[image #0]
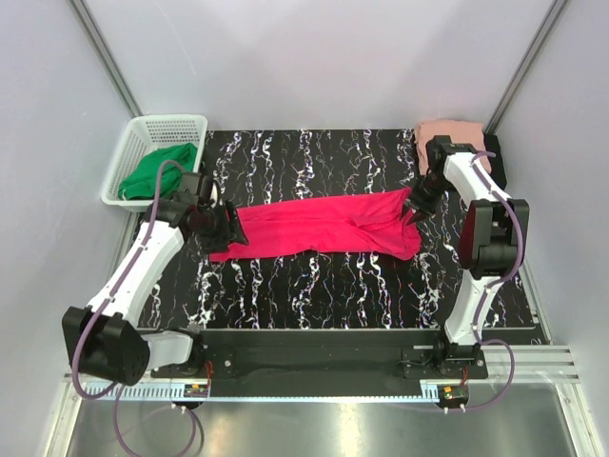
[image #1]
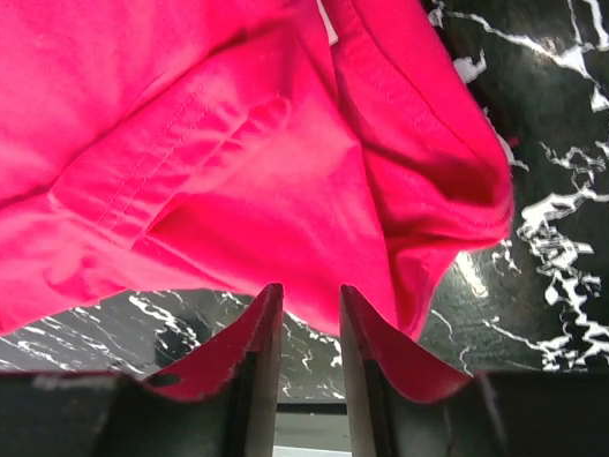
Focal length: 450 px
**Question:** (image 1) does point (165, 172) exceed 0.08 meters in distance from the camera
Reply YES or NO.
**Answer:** YES

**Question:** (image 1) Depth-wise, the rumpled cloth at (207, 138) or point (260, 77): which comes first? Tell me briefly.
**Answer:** Should be point (260, 77).

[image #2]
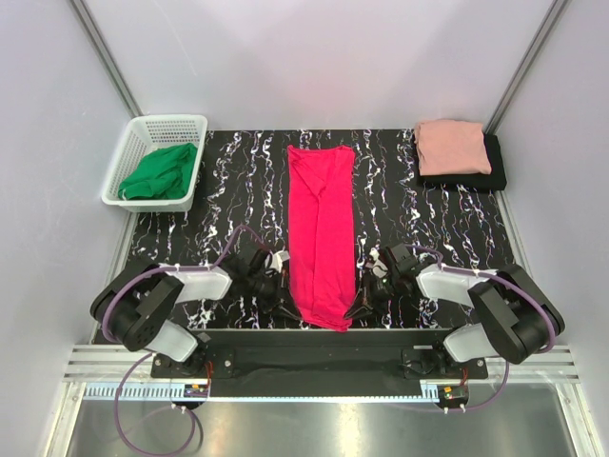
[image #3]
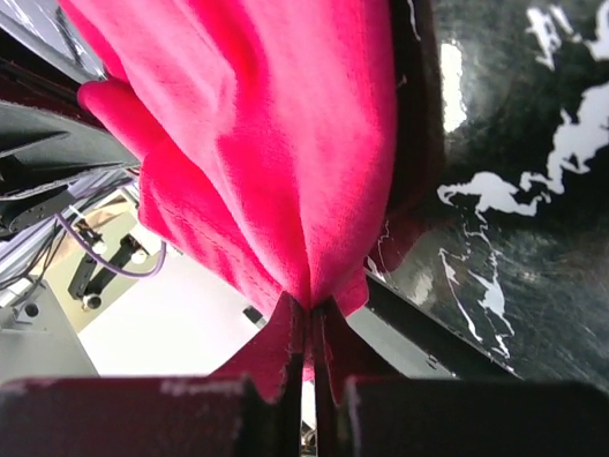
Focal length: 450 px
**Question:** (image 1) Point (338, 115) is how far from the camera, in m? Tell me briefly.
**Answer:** About 0.168 meters from the camera.

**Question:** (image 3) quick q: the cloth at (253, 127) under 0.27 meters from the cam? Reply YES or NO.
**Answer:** YES

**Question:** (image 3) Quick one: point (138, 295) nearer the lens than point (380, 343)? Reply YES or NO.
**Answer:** NO

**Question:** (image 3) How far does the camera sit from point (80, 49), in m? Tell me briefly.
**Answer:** Approximately 0.285 meters.

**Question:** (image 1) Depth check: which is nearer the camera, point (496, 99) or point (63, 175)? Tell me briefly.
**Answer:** Point (496, 99), by the look of it.

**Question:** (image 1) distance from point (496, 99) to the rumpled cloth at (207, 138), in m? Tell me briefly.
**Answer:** Looks like 0.112 meters.

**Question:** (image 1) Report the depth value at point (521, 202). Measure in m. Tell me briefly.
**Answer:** It's roughly 0.196 meters from the lens.

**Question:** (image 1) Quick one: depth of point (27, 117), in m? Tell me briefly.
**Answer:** The camera is 0.218 meters from point (27, 117).

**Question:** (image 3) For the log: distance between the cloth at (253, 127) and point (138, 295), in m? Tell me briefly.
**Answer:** That's roughly 2.053 meters.

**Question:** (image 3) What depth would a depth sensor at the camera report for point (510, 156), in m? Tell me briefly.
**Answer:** Roughly 0.070 meters from the viewpoint.

